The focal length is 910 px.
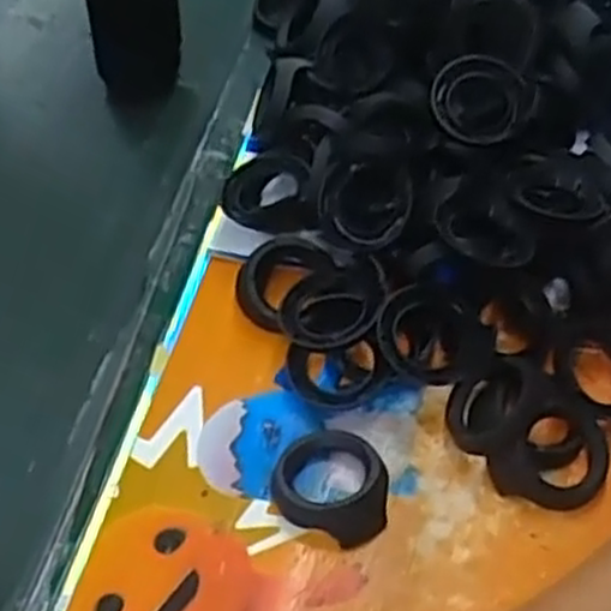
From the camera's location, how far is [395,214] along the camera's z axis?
1.840 ft

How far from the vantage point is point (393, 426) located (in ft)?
1.73

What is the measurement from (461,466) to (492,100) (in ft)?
0.81

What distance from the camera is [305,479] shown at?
0.50m

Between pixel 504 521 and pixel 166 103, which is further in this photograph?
pixel 166 103

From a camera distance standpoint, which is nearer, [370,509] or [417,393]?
[370,509]

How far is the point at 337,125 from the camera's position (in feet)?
1.97

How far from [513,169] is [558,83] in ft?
0.28

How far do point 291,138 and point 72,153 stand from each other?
0.24 m

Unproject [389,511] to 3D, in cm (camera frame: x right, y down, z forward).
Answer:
(4.6, 11.2, 48.6)

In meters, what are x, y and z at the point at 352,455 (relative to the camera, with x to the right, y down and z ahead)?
(0.027, 0.083, 0.503)

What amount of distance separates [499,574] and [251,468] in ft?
0.48

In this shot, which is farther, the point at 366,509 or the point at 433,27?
the point at 433,27

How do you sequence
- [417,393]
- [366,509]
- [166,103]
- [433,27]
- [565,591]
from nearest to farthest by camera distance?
1. [565,591]
2. [366,509]
3. [417,393]
4. [433,27]
5. [166,103]

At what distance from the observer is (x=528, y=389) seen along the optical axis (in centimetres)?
49.3

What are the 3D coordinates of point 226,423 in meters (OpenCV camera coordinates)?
(-0.045, 0.068, 0.531)

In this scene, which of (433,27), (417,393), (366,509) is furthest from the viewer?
(433,27)

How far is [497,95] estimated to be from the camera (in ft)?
1.96

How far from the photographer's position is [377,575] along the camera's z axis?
46.6 cm

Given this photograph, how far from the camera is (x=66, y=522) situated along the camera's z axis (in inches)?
19.69

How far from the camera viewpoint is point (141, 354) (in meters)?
0.57

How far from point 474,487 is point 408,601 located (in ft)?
0.25

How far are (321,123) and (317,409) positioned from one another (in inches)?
7.71
